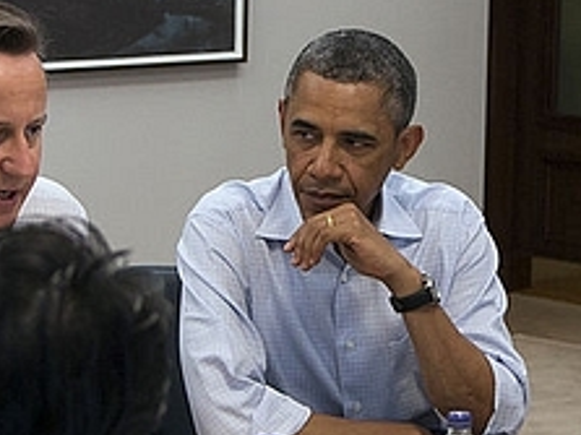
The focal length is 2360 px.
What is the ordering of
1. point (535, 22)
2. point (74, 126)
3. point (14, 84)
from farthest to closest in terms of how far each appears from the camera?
point (535, 22) → point (74, 126) → point (14, 84)

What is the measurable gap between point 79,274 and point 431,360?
227 centimetres

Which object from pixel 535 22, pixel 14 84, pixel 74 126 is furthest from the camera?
pixel 535 22

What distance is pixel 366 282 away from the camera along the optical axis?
4024 millimetres

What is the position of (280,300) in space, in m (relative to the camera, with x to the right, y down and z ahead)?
(-0.02, 0.14, 4.02)

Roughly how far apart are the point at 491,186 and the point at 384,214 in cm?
516

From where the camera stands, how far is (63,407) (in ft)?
5.16

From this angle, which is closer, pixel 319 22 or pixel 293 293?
pixel 293 293

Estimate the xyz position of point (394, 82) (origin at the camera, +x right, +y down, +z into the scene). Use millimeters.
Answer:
(176, -229, 4002)

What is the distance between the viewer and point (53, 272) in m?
1.62

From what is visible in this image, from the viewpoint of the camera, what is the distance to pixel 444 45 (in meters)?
7.44

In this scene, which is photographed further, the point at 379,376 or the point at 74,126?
the point at 74,126

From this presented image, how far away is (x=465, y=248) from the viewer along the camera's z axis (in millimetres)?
4050

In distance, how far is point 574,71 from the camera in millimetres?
9098

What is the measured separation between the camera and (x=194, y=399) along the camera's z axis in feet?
12.3

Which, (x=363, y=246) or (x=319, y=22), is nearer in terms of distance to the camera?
(x=363, y=246)

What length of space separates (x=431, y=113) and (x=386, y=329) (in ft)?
11.3

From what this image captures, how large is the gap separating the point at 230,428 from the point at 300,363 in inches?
15.7

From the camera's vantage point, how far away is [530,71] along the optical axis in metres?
9.16

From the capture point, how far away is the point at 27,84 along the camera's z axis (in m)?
3.71

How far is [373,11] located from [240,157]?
65cm

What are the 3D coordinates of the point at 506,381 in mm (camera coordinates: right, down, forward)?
(359, 272, 3912)

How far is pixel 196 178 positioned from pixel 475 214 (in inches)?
111
